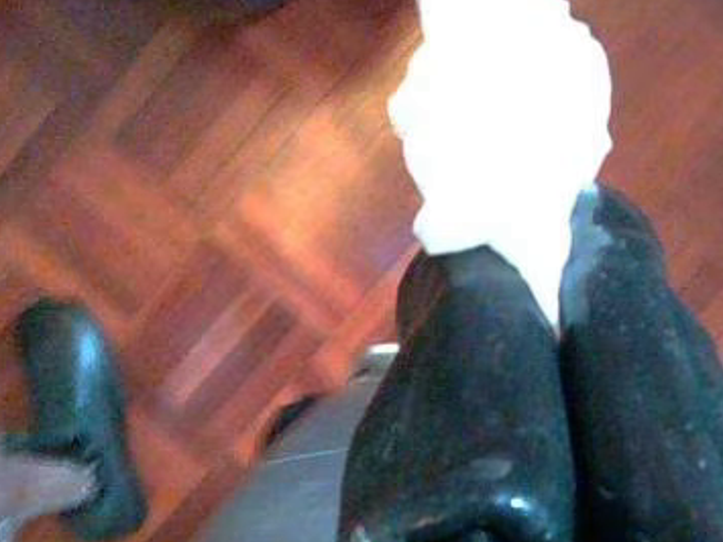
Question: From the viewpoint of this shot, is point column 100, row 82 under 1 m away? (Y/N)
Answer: Y

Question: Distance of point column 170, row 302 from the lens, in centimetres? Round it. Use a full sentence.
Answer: Point column 170, row 302 has a depth from the camera of 69 cm.

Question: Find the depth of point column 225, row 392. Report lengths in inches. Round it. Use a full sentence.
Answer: Point column 225, row 392 lies at roughly 27 in from the camera.

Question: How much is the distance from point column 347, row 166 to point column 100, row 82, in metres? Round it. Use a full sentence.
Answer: A straight line from point column 347, row 166 to point column 100, row 82 would be 0.20 m long.

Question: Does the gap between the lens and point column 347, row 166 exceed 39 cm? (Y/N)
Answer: Y

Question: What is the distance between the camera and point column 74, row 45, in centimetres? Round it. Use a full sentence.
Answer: The z-distance from the camera to point column 74, row 45 is 67 cm.

